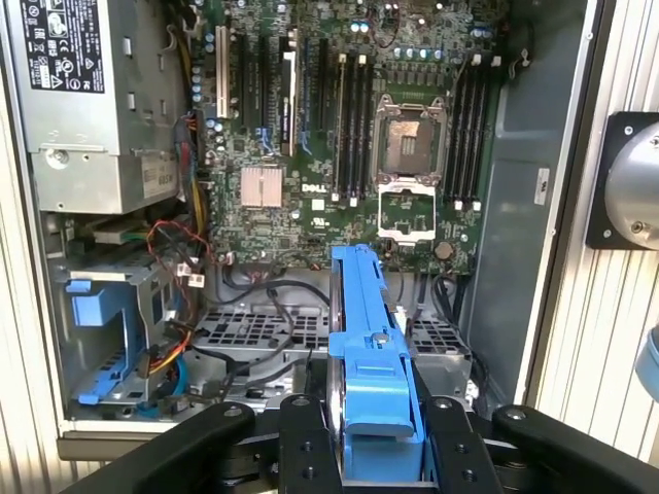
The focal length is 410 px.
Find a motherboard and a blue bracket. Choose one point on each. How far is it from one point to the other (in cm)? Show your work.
Motherboard: pixel (346, 112), depth ≈ 43.8 cm
Blue bracket: pixel (383, 429), depth ≈ 10.2 cm
Offset in the image plane ≈ 19.5 cm
Depth offset = 43.8 - 10.2 = 33.6 cm
Distance = √(offset in the image plane² + depth offset²) = √(19.5² + 33.6²) = 38.8 cm
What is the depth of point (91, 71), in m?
0.286
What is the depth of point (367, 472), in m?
0.106
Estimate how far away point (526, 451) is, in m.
0.105
